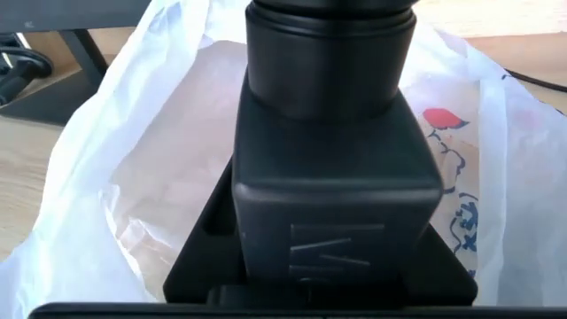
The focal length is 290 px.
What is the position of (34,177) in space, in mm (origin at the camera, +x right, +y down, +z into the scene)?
(-285, 21, 323)

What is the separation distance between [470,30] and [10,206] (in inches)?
24.27

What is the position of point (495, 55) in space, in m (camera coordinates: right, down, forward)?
(0.265, -0.130, 0.356)

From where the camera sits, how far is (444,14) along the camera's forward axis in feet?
1.377

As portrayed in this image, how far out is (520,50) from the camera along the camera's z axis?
358 mm

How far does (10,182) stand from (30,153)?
0.056 meters

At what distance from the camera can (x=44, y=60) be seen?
1.836 ft

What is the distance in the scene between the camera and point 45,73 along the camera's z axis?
22.24 inches

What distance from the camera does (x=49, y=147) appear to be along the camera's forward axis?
36.8 centimetres

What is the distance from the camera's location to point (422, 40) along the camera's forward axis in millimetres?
190

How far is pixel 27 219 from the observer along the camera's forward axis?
10.54 inches

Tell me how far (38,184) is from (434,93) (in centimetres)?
39.8

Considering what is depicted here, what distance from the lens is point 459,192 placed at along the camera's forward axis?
21.0cm

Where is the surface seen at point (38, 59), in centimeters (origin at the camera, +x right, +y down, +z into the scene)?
(-47.9, -19.4, 55.4)

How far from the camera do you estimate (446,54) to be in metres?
0.188
